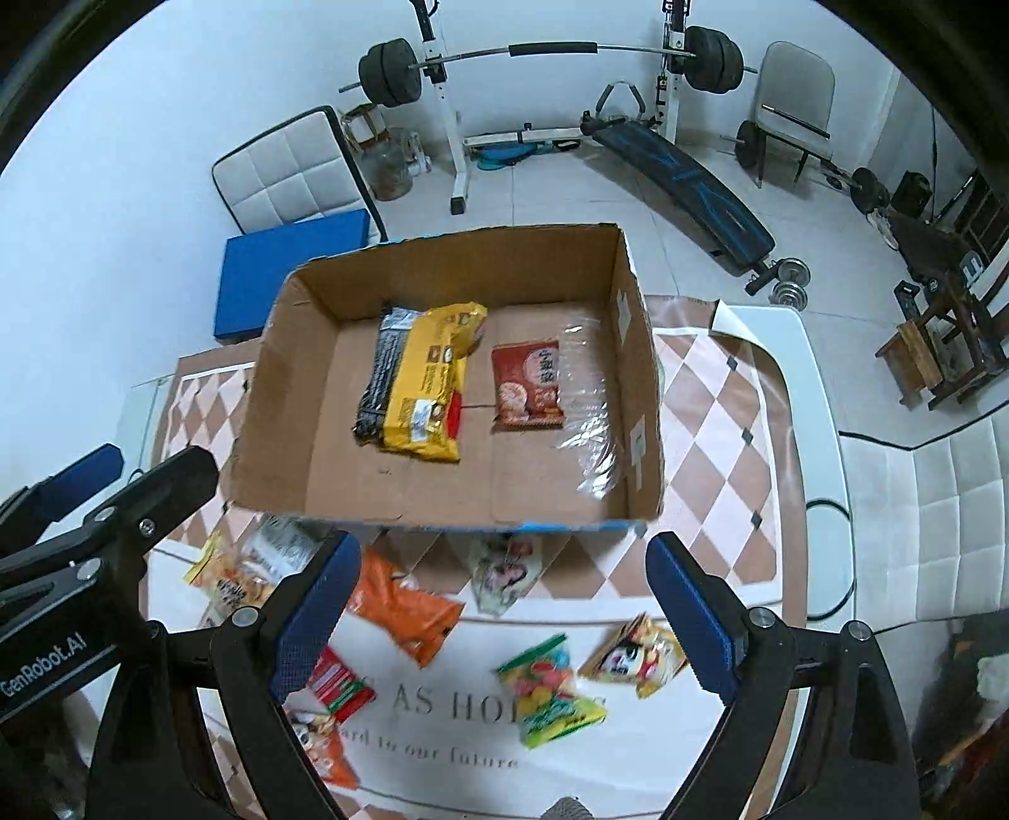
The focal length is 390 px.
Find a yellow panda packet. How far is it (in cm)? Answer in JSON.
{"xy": [425, 400], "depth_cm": 35.3}
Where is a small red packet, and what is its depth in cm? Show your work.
Location: (523, 368)
Endpoints: (496, 386), (557, 383)
Apparent size = √((557 − 496)² + (386 − 383)²) = 61 px
Actual size ≈ 6.0 cm
Distance = focal length × actual size ÷ apparent size = 390 × 6.0 ÷ 61 = 38.4 cm
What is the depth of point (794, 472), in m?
0.32
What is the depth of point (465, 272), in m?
0.37
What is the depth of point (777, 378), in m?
0.35
